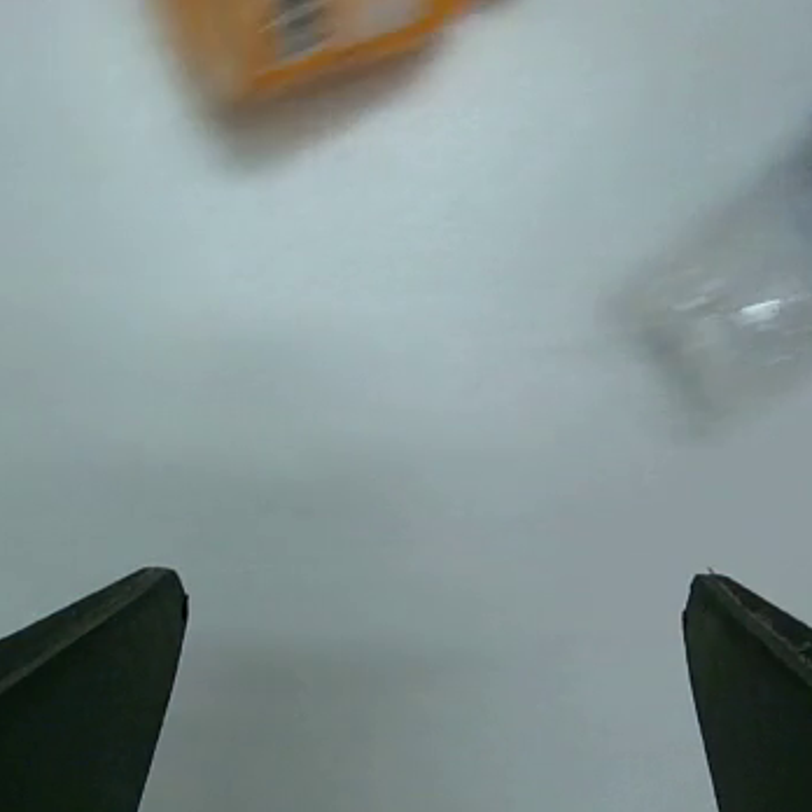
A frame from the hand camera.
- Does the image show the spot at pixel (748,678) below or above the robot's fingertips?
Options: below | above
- below
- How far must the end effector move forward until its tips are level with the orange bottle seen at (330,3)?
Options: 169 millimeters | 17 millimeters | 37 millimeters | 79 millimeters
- 169 millimeters
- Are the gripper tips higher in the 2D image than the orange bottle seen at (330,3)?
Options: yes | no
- no
